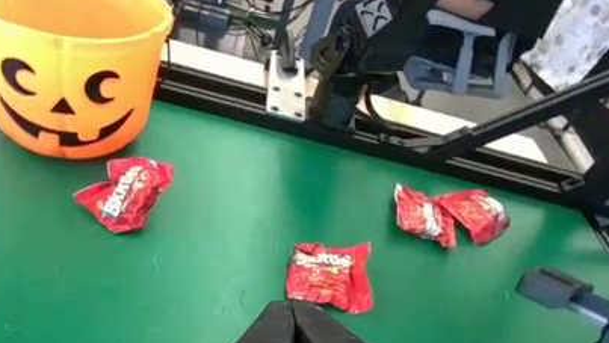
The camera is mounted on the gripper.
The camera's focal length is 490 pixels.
Input: If I add a logo on one half, which half keeps it off the orange bucket near (70, 23), left or right?
Output: right
Input: If the orange bucket near (70, 23) gets towed away from the middle of the image, which side goes first, left or right?
Output: left
